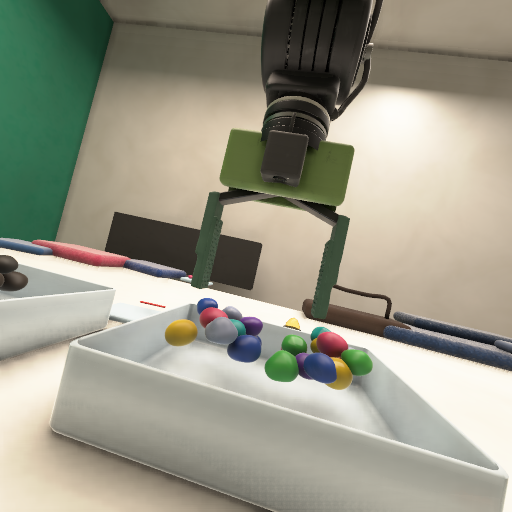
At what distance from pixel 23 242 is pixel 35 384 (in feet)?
3.337

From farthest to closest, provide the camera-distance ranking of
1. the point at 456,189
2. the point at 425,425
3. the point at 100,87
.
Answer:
1. the point at 100,87
2. the point at 456,189
3. the point at 425,425

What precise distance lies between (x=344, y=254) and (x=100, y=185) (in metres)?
1.823

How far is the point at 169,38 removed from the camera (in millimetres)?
1772

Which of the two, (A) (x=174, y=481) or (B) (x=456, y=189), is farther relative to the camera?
(B) (x=456, y=189)

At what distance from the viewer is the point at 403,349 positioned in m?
0.685

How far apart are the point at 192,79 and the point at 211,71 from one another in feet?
0.495

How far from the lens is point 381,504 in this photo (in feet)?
0.427

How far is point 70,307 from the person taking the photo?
0.277 m

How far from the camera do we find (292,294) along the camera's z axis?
1.531 metres

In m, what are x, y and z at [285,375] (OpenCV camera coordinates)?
(0.024, 0.099, 0.195)

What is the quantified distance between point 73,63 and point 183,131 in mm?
848

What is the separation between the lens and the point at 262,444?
14.0 centimetres

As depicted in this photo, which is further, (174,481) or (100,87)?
(100,87)

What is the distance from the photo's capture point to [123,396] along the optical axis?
0.497 feet

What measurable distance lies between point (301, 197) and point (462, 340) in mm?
974

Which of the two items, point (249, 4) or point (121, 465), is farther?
point (249, 4)

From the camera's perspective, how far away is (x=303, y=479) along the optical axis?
136mm

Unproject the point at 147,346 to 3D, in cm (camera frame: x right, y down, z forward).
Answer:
(-12.3, 10.3, 26.6)

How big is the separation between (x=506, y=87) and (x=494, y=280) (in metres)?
1.215

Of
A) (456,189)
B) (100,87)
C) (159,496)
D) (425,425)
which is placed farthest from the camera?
(100,87)

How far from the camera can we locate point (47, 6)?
4.601 ft

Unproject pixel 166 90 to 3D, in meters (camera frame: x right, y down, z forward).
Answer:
(-0.666, -1.231, 1.743)
